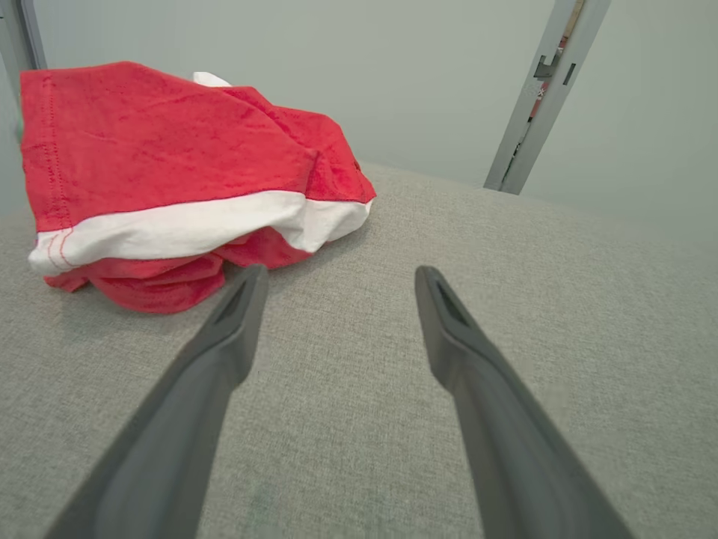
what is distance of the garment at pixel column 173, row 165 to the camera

197 mm

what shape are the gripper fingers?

Long and tapered, with blunt tips

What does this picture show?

A robot gripper's view of a rumpled red and white piece of fabric on a grey surface.

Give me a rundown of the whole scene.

A crumpled red and white cloth lies on a grey, fabric-like surface, towards the left. Two dark gripper fingers reach in from the bottom, with nothing between them. Behind is a pale wall or panel with a metal upright at the upper right.

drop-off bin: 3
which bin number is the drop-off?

The drop-off is bin 3.

